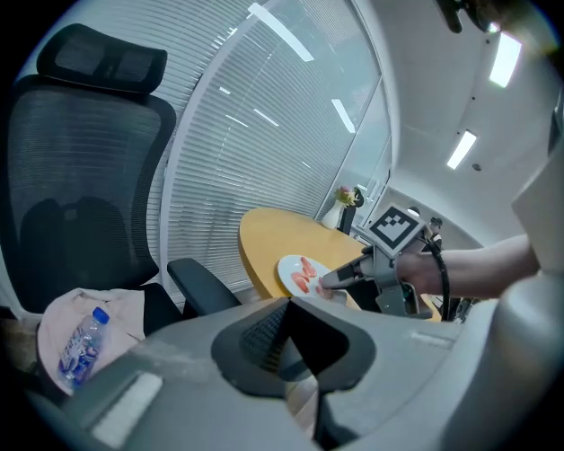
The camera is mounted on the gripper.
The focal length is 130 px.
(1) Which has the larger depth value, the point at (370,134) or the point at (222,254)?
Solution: The point at (370,134).
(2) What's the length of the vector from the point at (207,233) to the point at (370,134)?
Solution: 169.8 centimeters.
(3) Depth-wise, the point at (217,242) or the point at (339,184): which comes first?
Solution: The point at (217,242).
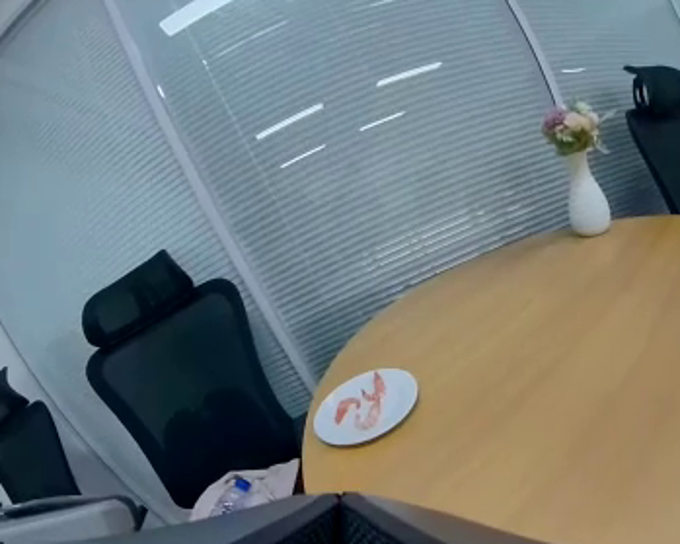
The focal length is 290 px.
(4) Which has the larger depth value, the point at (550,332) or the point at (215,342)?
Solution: The point at (215,342).
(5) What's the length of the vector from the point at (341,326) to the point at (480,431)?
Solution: 66.0 centimeters.
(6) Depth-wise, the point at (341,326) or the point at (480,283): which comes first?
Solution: The point at (480,283).
